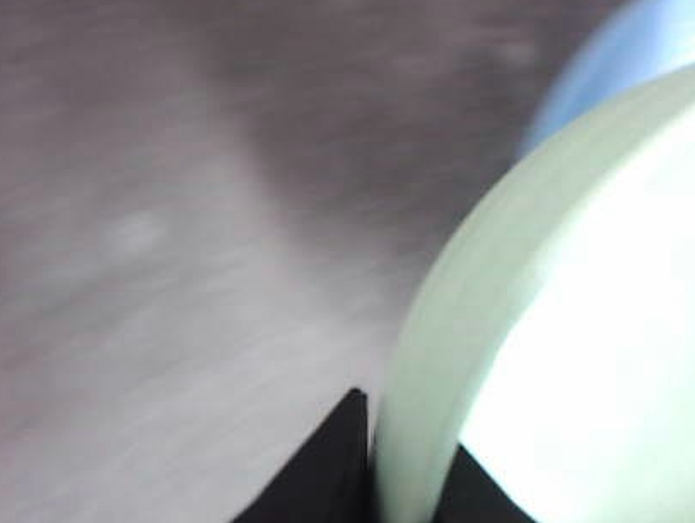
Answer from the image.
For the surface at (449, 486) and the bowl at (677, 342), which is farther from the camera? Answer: The bowl at (677, 342)
